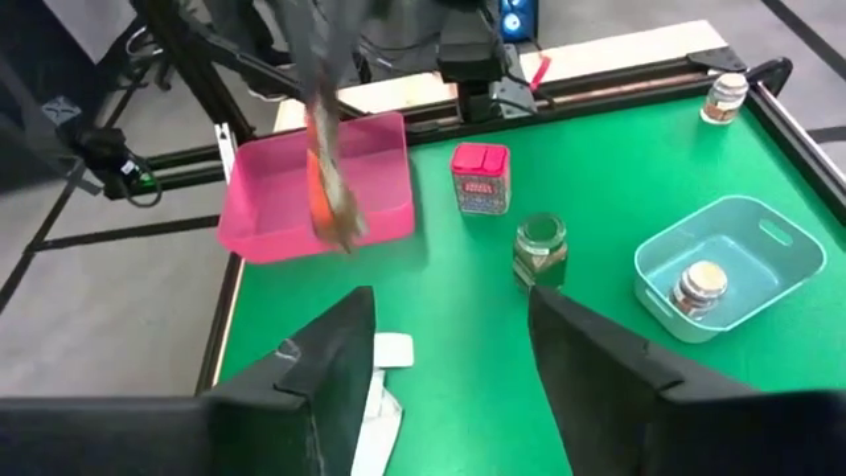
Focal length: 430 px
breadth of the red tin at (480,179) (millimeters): 67
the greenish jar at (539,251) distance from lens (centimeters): 40
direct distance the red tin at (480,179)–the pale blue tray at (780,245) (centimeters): 31
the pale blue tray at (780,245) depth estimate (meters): 0.43
